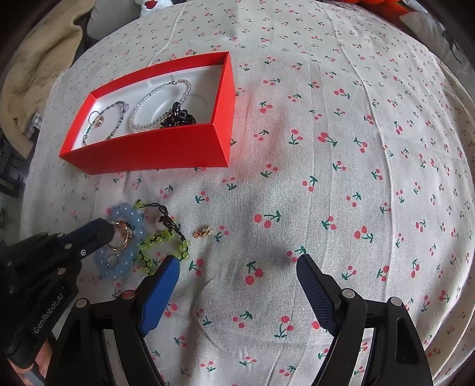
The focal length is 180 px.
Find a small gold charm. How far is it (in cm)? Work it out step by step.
Location: (198, 233)
Edges: (193, 236), (211, 228)
Apparent size = √((211 - 193)² + (236 - 228)²) = 20 px
Real size ≈ 1.6 cm
Depth = focal length × real size / apparent size = 180 × 1.6 / 20 = 14.4 cm
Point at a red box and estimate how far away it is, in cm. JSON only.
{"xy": [200, 145], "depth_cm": 11.5}
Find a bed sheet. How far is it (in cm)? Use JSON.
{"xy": [353, 154], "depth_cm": 13.1}
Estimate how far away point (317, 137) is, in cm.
14.1
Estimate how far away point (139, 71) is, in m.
0.125
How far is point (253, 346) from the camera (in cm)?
10.4
